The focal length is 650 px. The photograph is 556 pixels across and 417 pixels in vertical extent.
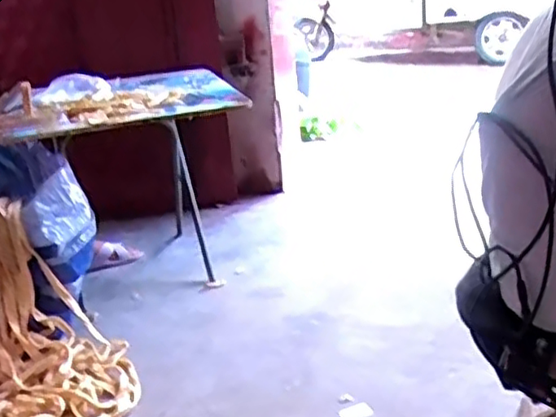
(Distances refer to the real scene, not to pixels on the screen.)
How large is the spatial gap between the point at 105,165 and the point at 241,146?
42.8 centimetres

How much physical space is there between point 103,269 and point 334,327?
2.152 feet

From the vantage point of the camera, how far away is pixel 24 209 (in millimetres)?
1340

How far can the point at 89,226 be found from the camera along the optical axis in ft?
4.640

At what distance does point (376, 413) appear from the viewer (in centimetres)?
120.6

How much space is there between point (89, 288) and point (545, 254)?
48.85 inches

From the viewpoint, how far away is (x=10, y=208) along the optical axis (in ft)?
4.414

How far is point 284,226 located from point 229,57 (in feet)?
1.824

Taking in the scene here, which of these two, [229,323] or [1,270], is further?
[229,323]

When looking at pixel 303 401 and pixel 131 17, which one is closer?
pixel 303 401

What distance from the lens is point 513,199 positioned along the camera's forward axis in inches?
29.06

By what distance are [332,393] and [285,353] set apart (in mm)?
186

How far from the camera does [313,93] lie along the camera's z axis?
111.18 inches

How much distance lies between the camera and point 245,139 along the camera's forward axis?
210.3 centimetres

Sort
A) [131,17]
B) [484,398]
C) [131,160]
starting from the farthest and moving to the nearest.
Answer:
[131,160] > [131,17] > [484,398]

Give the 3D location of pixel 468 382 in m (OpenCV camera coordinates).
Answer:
(0.373, 0.340, 1.258)

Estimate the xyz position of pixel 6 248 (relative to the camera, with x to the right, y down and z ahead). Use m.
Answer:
(-0.541, 0.079, 1.336)

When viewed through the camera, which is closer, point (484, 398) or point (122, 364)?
point (484, 398)

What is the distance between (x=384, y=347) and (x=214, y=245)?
0.592 m

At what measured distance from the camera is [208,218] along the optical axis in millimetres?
1977

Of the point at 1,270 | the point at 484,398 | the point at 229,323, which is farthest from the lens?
the point at 229,323

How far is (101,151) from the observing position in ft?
6.772

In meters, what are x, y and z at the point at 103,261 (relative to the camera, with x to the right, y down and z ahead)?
(-0.464, 0.140, 1.769)
